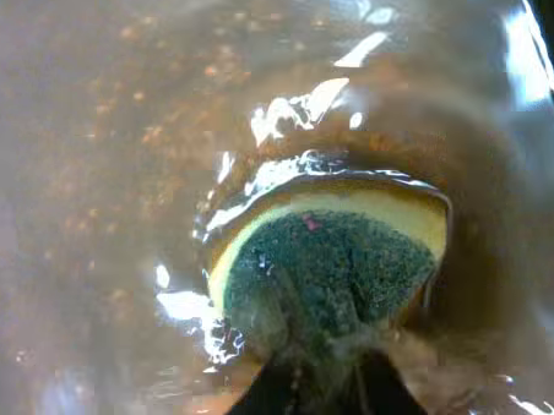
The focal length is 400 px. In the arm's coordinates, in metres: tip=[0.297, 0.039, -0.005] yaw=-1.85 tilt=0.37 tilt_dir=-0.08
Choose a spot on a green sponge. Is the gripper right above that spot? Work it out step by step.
Green sponge: pixel (330, 262)
Going straight down, the gripper lands at: (326, 331)
Gap right in the image: about 0.001 m
Gap up in the image: about 0.019 m
Image right, in the arm's axes = (cos(yaw), sin(yaw)) = (cos(-1.85), sin(-1.85)) = (-0.276, -0.961)
Image up, in the arm's axes = (-sin(yaw), cos(yaw)) = (0.961, -0.276)
Move = gap right * image right + gap up * image up = 0.001 * (-0.276, -0.961) + 0.019 * (0.961, -0.276) = (0.018, -0.006) m
Target = tip + move = (0.297, 0.039) + (0.018, -0.006) = (0.315, 0.033) m
Distance to move = sqrt(0.018^2 + (-0.006)^2) = 0.019 m
Lined up (within 0.02 m)? 0.019 < 0.02, so yes
